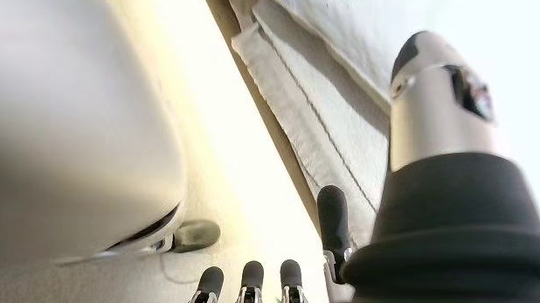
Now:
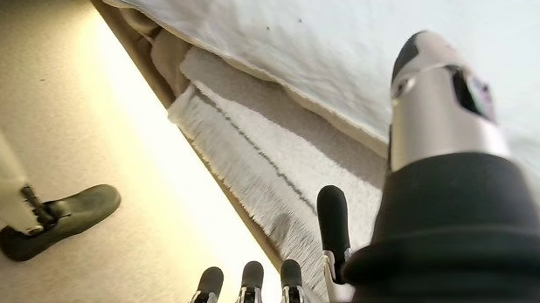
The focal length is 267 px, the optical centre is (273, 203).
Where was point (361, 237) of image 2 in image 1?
[349, 149]
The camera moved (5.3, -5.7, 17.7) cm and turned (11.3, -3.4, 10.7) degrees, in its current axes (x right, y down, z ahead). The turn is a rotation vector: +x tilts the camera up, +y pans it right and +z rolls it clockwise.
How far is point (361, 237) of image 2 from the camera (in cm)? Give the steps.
In image 1: (349, 149)
Lens distortion: small
With the camera's turn undone = (349, 149) rotated by (-11.3, 3.4, -10.7) degrees = (358, 187)
Parallax in y = 187 - 237 = -50 px
Pixels from centre = 187 - 203 = -16 px
Depth = (focal length * move down - pixels from centre * move ahead) / parallax = (267 * (-5.7) - (-16) * 17.7) / (-50) = (-1521.9 - (-283.2)) / (-50) = -1238.7 / (-50) = 24.8 cm
